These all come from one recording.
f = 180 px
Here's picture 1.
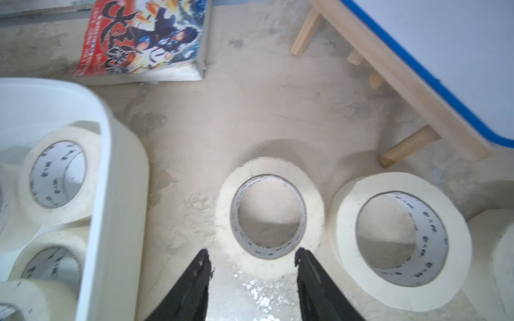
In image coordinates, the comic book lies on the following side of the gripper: left.
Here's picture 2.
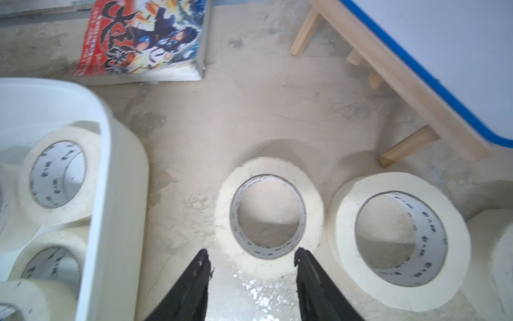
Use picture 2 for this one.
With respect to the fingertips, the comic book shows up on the left side of the frame.
